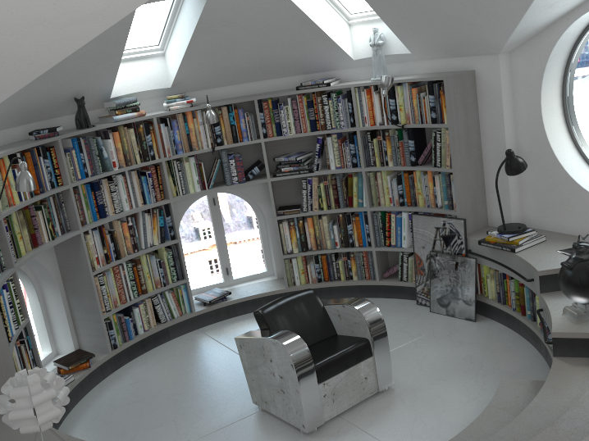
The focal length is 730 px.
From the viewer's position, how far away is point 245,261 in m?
34.3

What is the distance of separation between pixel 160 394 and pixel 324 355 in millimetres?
1554

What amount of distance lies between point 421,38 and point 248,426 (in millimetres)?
3358

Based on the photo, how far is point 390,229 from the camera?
6746 millimetres

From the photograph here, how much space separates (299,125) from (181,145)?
1.09 m

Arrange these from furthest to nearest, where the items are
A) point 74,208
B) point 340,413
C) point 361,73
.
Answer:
point 361,73
point 74,208
point 340,413

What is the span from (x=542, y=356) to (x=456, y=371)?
654 mm

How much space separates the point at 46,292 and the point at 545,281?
4.07 metres

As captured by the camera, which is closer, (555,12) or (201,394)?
(555,12)

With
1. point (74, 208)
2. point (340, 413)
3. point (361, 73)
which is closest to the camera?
point (340, 413)

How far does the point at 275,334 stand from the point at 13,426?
6.10ft

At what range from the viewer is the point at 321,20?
6.15 metres

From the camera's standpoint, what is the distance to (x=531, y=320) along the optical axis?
555 cm

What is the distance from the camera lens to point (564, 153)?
5743 mm

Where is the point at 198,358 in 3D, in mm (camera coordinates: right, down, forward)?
(-821, 1190, 6293)

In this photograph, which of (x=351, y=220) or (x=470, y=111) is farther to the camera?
(x=351, y=220)

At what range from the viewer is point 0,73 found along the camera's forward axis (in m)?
2.95

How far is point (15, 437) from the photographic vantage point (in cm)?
400

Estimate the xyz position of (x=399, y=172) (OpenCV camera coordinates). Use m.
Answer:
(0.99, -0.45, 6.83)

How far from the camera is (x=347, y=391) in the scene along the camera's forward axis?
4.98 metres

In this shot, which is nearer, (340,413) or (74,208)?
(340,413)

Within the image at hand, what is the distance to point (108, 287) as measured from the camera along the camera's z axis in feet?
20.7

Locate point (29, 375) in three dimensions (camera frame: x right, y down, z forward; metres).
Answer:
(-1.24, 0.73, 3.45)
